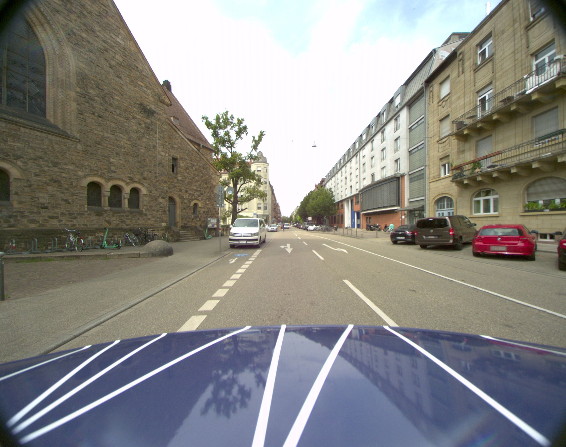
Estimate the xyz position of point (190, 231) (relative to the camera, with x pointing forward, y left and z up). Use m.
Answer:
(16.79, 7.89, -0.49)

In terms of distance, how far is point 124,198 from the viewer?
41.4ft

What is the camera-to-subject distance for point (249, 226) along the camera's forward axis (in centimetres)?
1394

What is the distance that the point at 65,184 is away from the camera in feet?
33.3

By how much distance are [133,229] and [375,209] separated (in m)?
29.3

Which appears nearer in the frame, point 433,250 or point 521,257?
point 521,257

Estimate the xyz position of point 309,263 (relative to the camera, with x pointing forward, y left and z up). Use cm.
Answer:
(831, -106, -156)

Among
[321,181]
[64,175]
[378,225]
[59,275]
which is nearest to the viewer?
[59,275]

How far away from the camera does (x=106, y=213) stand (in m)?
11.7

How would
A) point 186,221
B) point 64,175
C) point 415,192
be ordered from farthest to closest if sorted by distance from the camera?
point 415,192 > point 186,221 > point 64,175

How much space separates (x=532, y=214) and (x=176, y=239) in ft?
73.1

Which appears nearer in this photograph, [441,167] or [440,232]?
[440,232]

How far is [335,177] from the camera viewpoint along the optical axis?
57.5 metres

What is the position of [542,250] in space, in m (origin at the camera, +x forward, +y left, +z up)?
(10.06, -13.06, -1.23)

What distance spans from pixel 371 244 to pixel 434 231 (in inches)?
203

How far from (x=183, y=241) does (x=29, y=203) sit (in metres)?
7.67

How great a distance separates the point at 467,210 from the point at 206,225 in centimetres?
2251

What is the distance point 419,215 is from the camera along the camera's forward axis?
23846 millimetres

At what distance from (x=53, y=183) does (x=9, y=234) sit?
2.80 meters

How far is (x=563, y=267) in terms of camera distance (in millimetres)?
6079

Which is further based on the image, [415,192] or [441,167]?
[415,192]

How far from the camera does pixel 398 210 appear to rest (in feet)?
76.4

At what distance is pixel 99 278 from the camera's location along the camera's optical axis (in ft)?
19.7
